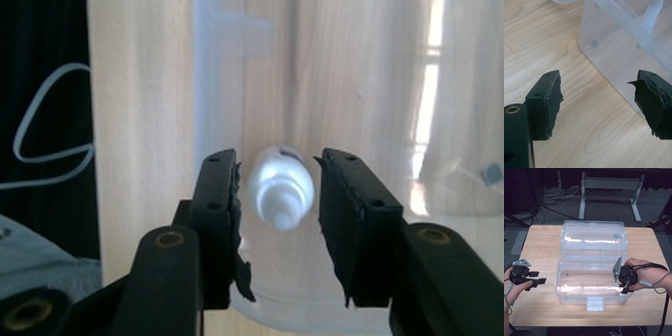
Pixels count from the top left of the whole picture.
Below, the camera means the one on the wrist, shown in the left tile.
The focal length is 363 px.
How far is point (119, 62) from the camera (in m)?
0.208
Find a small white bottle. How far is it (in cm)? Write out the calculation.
Position in the image: (280, 181)
Opposite edges: (253, 201), (307, 174)
Size in pixels = √((307 − 253)² + (201 − 174)²) = 60 px
Actual size ≈ 2.7 cm
Depth = focal length × actual size / size in pixels = 363 × 2.7 / 60 = 16.3 cm
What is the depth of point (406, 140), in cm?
20.7
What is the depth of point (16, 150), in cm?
22.8
